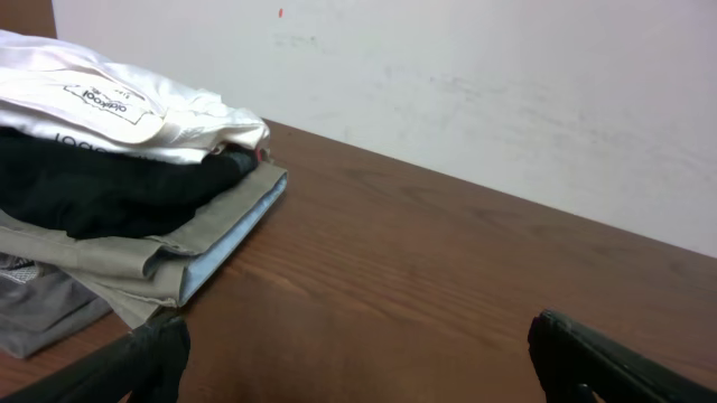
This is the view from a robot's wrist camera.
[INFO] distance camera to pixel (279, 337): 0.27 metres.
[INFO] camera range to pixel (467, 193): 0.59 metres.
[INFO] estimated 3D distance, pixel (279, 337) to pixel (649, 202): 0.66 metres.
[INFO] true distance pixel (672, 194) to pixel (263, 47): 0.71 metres.
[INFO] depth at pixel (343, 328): 0.30 metres.
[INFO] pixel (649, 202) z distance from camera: 0.62 metres.
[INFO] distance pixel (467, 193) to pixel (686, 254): 0.42 metres.
